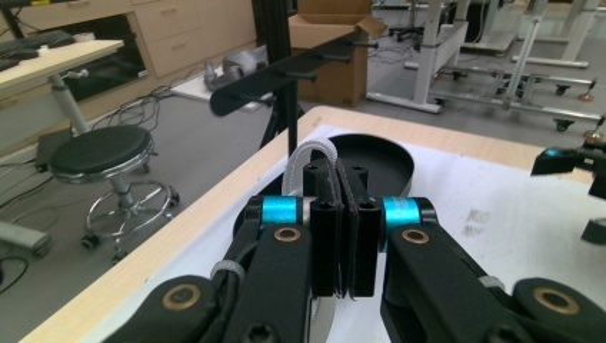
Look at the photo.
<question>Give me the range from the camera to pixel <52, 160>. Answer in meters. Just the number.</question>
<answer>0.98</answer>
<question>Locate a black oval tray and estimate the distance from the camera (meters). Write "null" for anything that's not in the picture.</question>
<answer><386, 160>, 0.48 m</answer>
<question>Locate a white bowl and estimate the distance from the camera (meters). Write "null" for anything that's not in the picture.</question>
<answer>null</answer>
